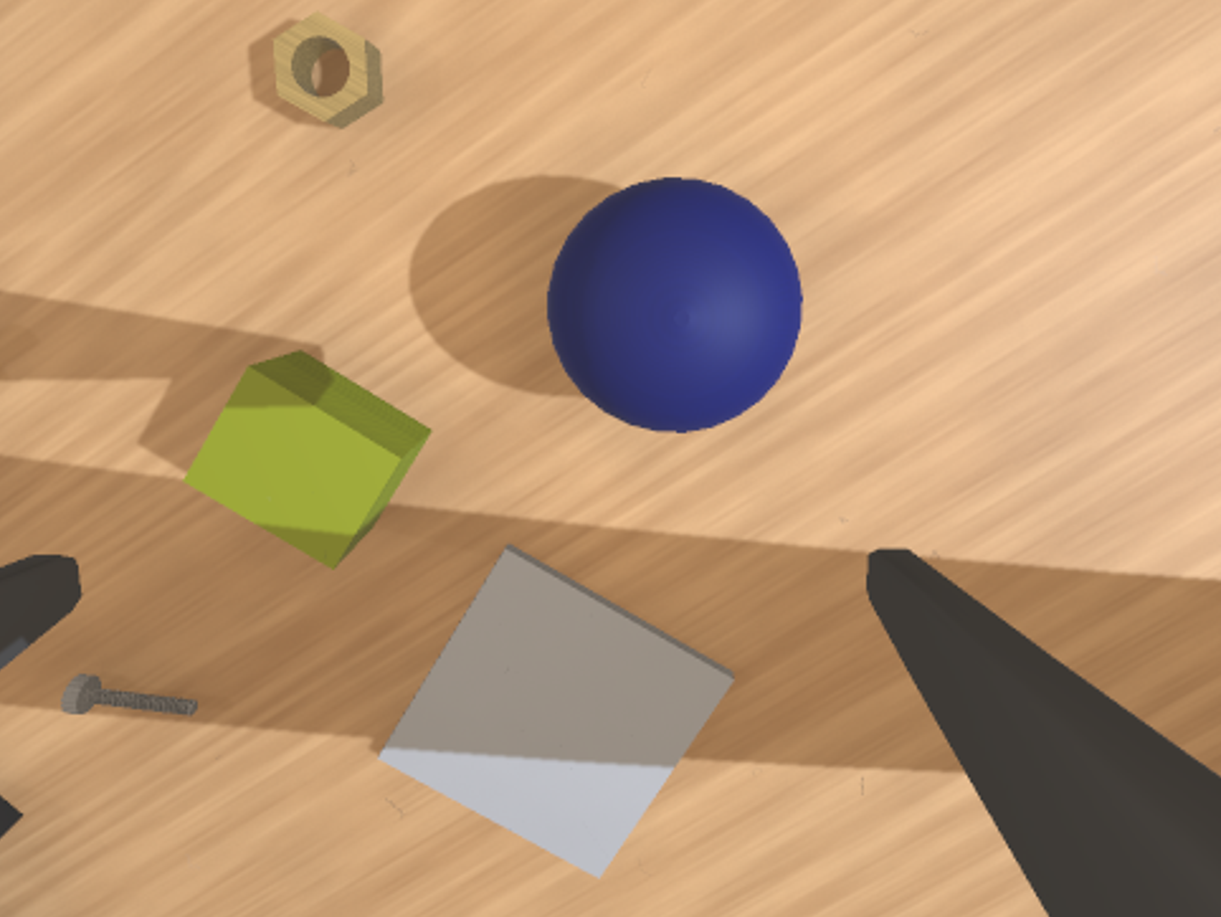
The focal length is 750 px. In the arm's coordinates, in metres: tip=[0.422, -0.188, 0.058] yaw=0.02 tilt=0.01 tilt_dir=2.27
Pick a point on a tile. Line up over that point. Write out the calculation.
Tile: at (556, 713)
Going straight down, the gripper lands at: (562, 393)
Gap right in the picture: about -0.004 m
Gap up in the picture: about -0.107 m
Picture right, in the arm's axes = (cos(yaw), sin(yaw)) = (cos(0.02), sin(0.02)) = (1.000, 0.020)
Picture up, in the arm's axes = (-sin(yaw), cos(yaw)) = (-0.020, 1.000)
Move = gap right * picture right + gap up * picture up = -0.004 * (1.000, 0.020) + (-0.107) * (-0.020, 1.000) = (-0.002, -0.107) m
New position = tip + move = (0.422, -0.188) + (-0.002, -0.107) = (0.420, -0.295) m
Distance to move = sqrt((-0.002)^2 + (-0.107)^2) = 0.107 m
Lined up before the move (within 0.02 m)? 0.107 >= 0.02, so no
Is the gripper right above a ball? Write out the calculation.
Ball: at (675, 305)
Going straight down, the gripper lands at: (562, 393)
Gap right in the picture: about 0.032 m
Gap up in the picture: about 0.032 m
Picture right, in the arm's axes = (cos(yaw), sin(yaw)) = (cos(0.02), sin(0.02)) = (1.000, 0.020)
Picture up, in the arm's axes = (-sin(yaw), cos(yaw)) = (-0.020, 1.000)
Move = gap right * picture right + gap up * picture up = 0.032 * (1.000, 0.020) + 0.032 * (-0.020, 1.000) = (0.031, 0.033) m
New position = tip + move = (0.422, -0.188) + (0.031, 0.033) = (0.453, -0.155) m
Distance to move = sqrt(0.031^2 + 0.033^2) = 0.045 m
Lined up (within 0.02 m)? 0.045 >= 0.02, so no
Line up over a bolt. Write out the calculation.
Bolt: at (92, 695)
Going straight down, the gripper lands at: (562, 393)
Gap right in the picture: about -0.156 m
Gap up in the picture: about -0.098 m
Picture right, in the arm's axes = (cos(yaw), sin(yaw)) = (cos(0.02), sin(0.02)) = (1.000, 0.020)
Picture up, in the arm's axes = (-sin(yaw), cos(yaw)) = (-0.020, 1.000)
Move = gap right * picture right + gap up * picture up = -0.156 * (1.000, 0.020) + (-0.098) * (-0.020, 1.000) = (-0.154, -0.101) m
New position = tip + move = (0.422, -0.188) + (-0.154, -0.101) = (0.268, -0.289) m
Distance to move = sqrt((-0.154)^2 + (-0.101)^2) = 0.184 m
Lined up before the move (within 0.02 m)? 0.184 >= 0.02, so no
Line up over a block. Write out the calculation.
Block: at (307, 454)
Going straight down, the gripper lands at: (562, 393)
Gap right in the picture: about -0.067 m
Gap up in the picture: about -0.011 m
Picture right, in the arm's axes = (cos(yaw), sin(yaw)) = (cos(0.02), sin(0.02)) = (1.000, 0.020)
Picture up, in the arm's axes = (-sin(yaw), cos(yaw)) = (-0.020, 1.000)
Move = gap right * picture right + gap up * picture up = -0.067 * (1.000, 0.020) + (-0.011) * (-0.020, 1.000) = (-0.067, -0.012) m
New position = tip + move = (0.422, -0.188) + (-0.067, -0.012) = (0.355, -0.200) m
Distance to move = sqrt((-0.067)^2 + (-0.012)^2) = 0.068 m
Lined up before the move (within 0.02 m)? 0.068 >= 0.02, so no
